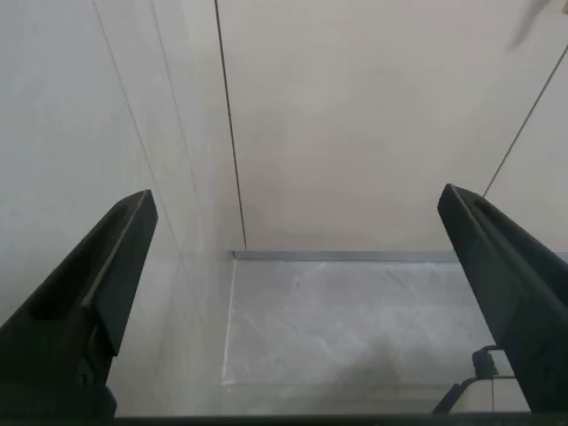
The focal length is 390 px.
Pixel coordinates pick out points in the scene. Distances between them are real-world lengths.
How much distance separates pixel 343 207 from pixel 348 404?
1.204 ft

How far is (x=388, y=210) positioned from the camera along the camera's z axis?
79.0 cm

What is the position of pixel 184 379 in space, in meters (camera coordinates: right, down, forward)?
(-0.115, 0.192, 0.434)

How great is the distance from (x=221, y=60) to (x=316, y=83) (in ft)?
0.470

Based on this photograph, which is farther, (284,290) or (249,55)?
(284,290)

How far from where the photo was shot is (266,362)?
2.326 ft

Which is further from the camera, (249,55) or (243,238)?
(243,238)

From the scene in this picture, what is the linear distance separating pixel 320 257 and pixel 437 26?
0.491 meters

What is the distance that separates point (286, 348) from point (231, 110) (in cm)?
44.6

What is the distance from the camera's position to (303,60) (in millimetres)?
552

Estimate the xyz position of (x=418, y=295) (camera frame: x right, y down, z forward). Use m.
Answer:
(0.275, 0.169, 0.790)

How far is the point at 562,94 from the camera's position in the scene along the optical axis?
0.592m

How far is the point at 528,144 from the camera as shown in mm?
668

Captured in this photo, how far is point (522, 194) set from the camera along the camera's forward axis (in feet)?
2.544

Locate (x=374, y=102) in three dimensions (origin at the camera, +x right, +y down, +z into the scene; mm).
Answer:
(141, -172, 605)

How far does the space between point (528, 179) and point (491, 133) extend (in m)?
0.170

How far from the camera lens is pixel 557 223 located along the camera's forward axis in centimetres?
82.3

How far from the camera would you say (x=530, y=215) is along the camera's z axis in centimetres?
81.5

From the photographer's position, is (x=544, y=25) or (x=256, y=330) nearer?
(x=544, y=25)

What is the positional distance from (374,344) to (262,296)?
0.785 feet

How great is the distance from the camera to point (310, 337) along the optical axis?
74.1cm
